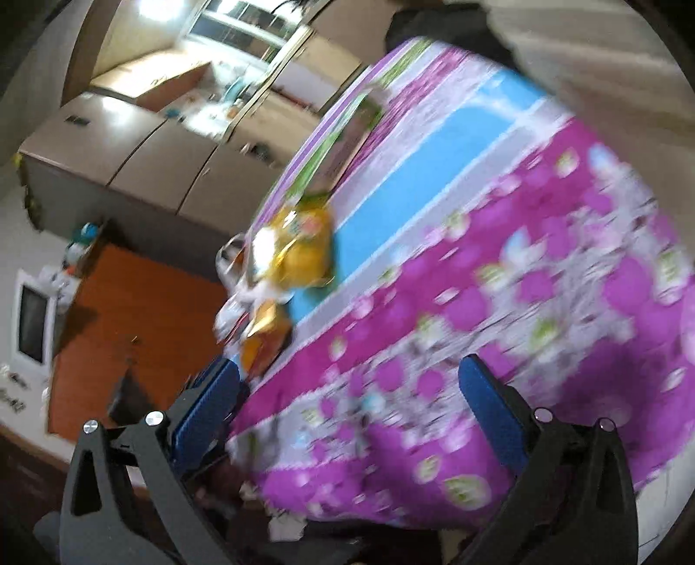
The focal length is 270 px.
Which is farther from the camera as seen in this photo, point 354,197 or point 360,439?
point 354,197

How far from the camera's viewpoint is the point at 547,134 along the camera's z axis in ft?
0.320

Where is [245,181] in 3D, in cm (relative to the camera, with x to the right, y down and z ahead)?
(-49.0, -48.4, 110.1)

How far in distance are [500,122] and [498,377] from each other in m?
0.150

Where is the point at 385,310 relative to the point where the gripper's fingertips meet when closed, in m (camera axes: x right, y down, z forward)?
(0.020, -0.022, 0.034)

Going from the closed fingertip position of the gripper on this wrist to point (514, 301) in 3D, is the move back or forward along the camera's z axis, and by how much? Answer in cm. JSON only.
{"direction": "back", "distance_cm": 3.0}

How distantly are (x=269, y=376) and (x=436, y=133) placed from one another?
11.09 inches

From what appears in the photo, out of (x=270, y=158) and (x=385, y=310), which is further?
(x=270, y=158)

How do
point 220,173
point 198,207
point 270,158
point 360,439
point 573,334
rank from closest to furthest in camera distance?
point 573,334, point 360,439, point 198,207, point 220,173, point 270,158

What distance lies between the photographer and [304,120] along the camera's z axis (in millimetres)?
2111

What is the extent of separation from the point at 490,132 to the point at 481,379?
0.477 feet

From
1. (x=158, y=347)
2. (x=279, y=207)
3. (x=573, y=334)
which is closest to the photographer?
(x=573, y=334)

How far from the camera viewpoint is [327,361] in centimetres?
19.4

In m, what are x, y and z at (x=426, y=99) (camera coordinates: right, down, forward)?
(0.071, -0.173, 0.195)

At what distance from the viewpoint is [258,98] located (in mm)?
1777

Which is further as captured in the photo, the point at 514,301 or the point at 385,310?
the point at 385,310

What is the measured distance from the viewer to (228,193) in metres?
1.011

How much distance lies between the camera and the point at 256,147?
149.4 centimetres

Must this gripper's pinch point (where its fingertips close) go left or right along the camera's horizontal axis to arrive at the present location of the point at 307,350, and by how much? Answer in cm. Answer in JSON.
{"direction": "left", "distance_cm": 3.8}

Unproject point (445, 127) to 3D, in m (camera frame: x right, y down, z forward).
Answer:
(0.072, -0.120, 0.167)

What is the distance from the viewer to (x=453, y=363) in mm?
114

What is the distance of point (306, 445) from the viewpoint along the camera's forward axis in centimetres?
18.0

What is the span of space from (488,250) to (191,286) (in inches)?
45.03

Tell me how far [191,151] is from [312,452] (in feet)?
4.192

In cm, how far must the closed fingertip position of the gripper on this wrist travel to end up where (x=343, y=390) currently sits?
5.2

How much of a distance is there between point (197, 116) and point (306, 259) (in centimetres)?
286.1

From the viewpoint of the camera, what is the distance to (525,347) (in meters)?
0.089
